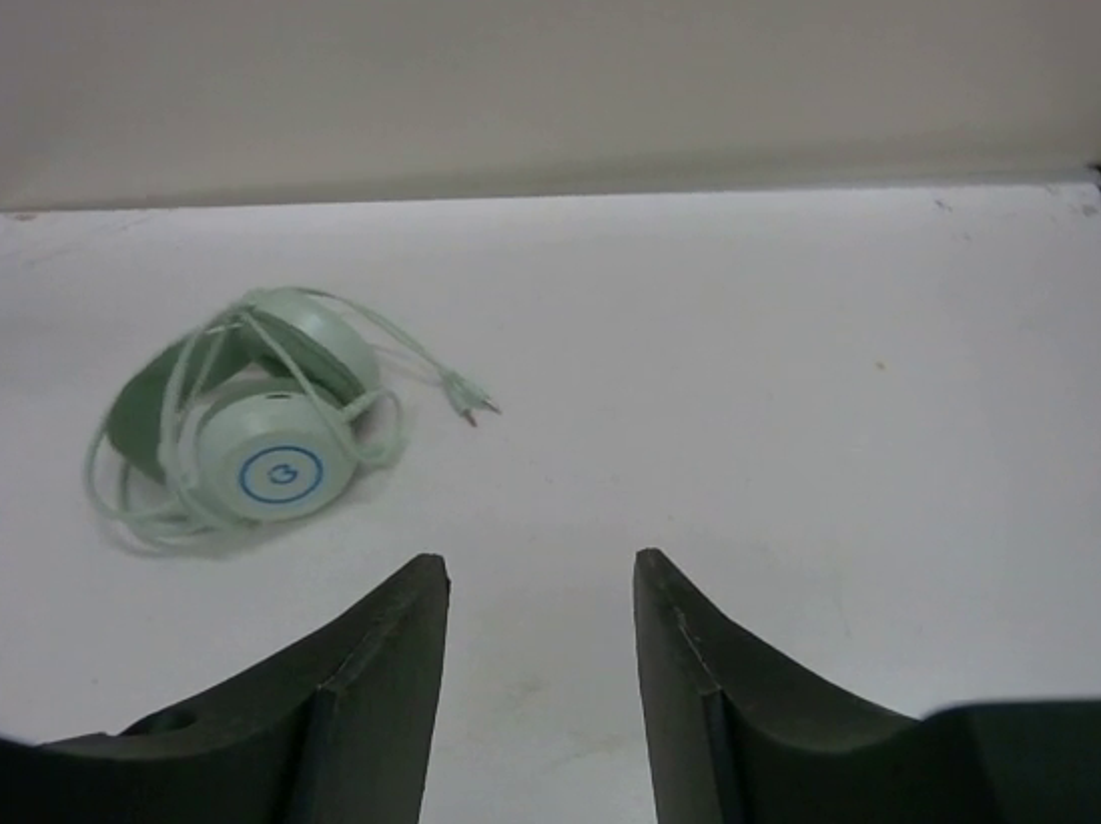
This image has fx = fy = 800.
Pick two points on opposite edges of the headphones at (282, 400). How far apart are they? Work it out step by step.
Physical span ≈ 26.8 cm
Edge pixels: (92, 506), (406, 332)
Apparent span = √((406 − 92)² + (506 − 332)²) = 359 px
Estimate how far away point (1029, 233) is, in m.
0.578
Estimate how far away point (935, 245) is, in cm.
58.7
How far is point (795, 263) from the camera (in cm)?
60.3
